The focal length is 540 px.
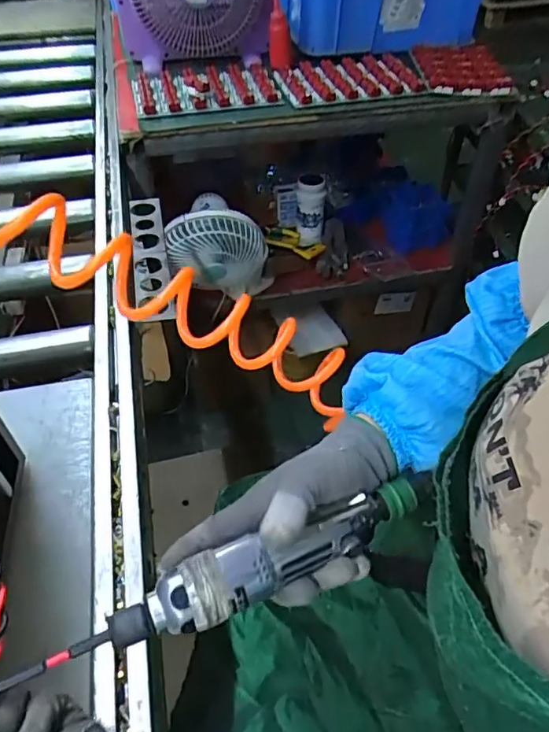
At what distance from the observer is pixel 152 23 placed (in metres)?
1.033

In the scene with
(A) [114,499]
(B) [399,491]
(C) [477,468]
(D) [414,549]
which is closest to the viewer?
(C) [477,468]

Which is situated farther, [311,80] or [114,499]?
[311,80]

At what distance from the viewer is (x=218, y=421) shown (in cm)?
139.5

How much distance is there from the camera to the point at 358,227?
4.394 ft

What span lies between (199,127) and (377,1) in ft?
1.449

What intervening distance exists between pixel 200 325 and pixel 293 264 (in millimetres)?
258

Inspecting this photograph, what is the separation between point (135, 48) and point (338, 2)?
0.414 metres

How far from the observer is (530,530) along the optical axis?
0.258 metres

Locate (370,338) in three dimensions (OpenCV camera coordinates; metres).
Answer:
(0.262, -0.074, 1.453)

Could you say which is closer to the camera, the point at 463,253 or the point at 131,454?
the point at 131,454

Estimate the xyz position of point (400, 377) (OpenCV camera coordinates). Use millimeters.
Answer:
(96, 9, 407)

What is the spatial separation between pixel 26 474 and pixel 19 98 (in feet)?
2.947

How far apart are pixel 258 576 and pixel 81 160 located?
0.836 metres

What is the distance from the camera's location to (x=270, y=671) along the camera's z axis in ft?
1.807

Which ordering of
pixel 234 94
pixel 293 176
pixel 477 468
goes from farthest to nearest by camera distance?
pixel 293 176, pixel 234 94, pixel 477 468

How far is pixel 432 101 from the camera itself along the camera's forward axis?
981 mm

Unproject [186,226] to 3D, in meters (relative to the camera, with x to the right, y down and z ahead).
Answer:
(-0.161, -0.256, 0.977)

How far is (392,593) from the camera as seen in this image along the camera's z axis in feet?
1.446

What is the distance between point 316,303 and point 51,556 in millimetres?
944

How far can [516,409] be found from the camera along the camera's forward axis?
0.279 m

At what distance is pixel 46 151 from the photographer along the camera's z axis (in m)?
1.025

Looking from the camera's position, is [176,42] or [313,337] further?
[313,337]
